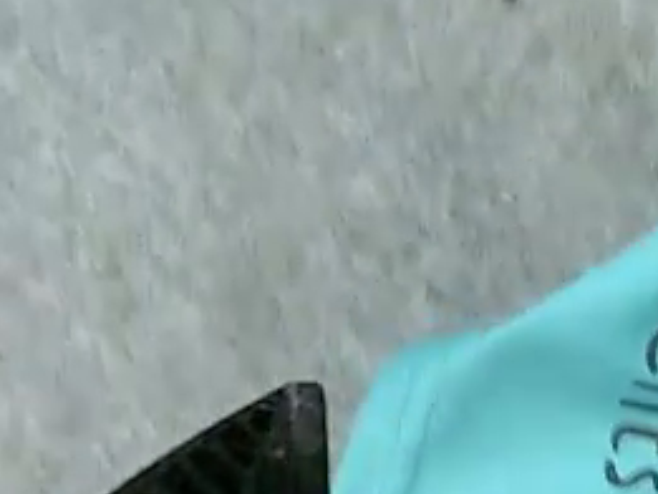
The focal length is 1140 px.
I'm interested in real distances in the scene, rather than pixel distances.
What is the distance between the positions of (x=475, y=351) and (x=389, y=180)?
45 millimetres

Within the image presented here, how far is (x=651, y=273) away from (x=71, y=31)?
5.95 inches

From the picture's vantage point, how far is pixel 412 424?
0.875ft

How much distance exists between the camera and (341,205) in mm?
272

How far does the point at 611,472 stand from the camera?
260 mm

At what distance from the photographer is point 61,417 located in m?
0.278

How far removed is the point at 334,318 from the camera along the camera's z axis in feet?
0.891

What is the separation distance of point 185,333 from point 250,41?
72 millimetres

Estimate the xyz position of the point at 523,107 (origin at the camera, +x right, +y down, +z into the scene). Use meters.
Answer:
(0.046, -0.033, 0.270)

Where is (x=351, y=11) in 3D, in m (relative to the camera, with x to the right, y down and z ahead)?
(0.005, -0.057, 0.275)

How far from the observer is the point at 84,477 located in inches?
10.89

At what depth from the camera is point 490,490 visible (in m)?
0.264

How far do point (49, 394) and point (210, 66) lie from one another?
8.8 centimetres

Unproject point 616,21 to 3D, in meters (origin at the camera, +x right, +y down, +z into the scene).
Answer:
(0.068, -0.054, 0.270)

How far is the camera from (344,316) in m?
0.272

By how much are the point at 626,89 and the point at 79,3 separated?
0.442 feet

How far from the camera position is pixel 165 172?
0.278 meters

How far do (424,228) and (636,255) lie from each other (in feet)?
0.162
